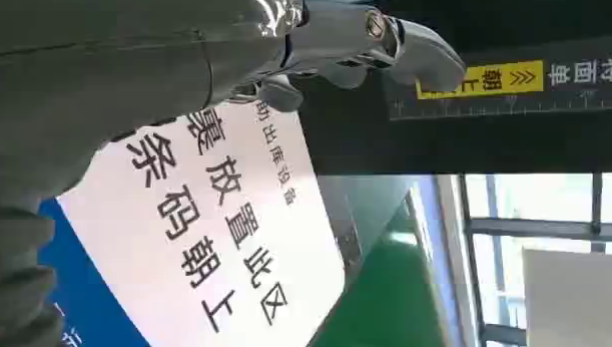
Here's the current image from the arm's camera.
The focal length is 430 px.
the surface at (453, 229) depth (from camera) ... 1868 mm
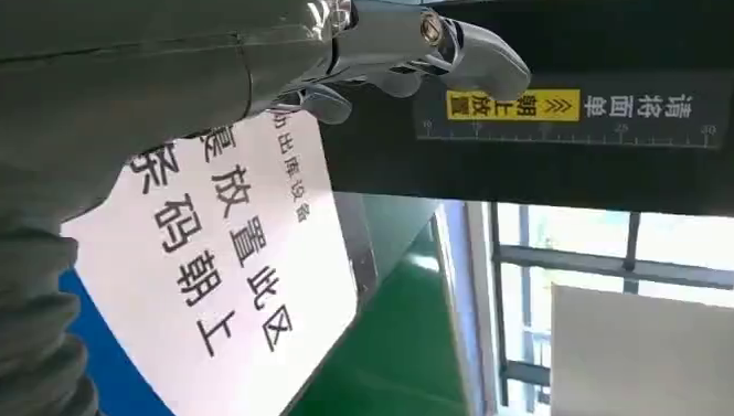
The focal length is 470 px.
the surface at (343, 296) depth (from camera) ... 458 mm
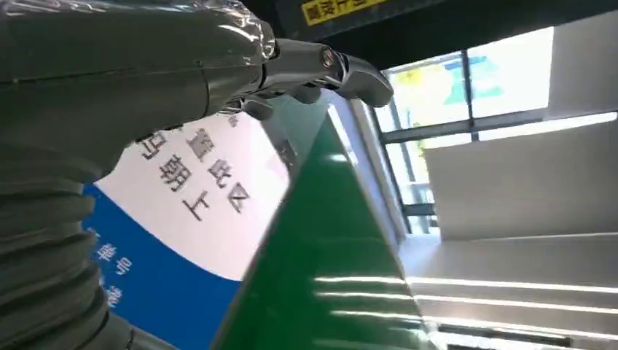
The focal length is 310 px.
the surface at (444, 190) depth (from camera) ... 1867 mm
